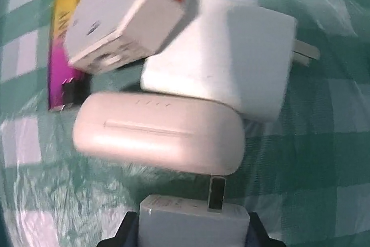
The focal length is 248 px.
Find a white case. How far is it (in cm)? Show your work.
Pixel: (157, 138)
Edge pixels: (155, 166), (164, 95)
Size in pixels = sqrt((164 - 155)**2 + (166 - 95)**2) = 72 px
Physical size ~ 2.6 cm
Distance = focal length * physical size / size in pixels = 248 * 2.6 / 72 = 9.0 cm
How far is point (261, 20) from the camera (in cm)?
8.6
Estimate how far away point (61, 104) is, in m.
0.113
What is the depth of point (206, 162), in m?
0.084
